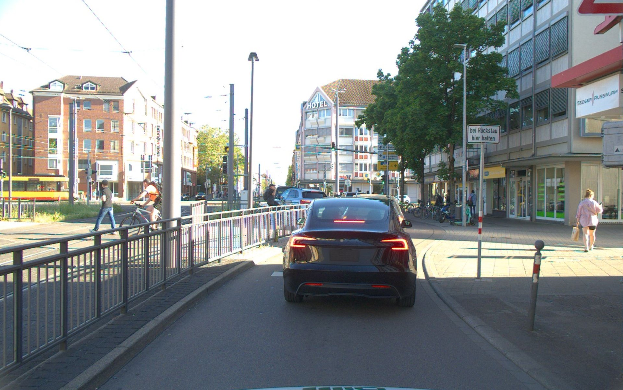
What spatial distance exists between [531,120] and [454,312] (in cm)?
2723

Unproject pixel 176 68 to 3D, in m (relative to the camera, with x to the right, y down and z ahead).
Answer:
(-2.59, -2.17, 9.72)

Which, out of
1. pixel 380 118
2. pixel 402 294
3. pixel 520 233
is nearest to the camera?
pixel 402 294

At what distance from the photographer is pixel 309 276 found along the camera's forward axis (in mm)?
6555

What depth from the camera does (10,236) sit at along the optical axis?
16.2 meters

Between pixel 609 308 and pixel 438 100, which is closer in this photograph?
pixel 609 308

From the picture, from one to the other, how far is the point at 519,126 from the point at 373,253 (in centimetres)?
2772

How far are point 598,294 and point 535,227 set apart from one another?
17.3m

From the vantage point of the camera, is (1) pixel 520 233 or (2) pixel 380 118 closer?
(1) pixel 520 233

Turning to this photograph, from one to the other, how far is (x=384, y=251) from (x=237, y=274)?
12.3ft

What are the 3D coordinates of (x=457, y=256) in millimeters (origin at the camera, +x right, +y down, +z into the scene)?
(3438, 1500, 12762)

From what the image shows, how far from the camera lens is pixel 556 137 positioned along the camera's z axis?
27100 millimetres

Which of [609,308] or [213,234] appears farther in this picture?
[213,234]

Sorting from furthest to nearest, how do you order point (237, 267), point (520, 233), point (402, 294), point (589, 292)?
point (520, 233) > point (237, 267) > point (589, 292) > point (402, 294)

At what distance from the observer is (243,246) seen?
11649mm

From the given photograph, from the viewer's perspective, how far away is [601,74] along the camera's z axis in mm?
8556

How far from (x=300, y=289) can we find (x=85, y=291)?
8.70 feet

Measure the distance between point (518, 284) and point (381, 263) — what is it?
3533 mm

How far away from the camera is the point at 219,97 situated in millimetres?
26003

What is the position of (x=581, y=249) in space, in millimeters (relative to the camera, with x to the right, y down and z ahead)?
(7533, 1570, 14896)

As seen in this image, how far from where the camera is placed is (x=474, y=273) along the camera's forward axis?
10100 millimetres

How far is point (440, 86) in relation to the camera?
3066 cm

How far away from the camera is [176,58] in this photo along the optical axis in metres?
9.75
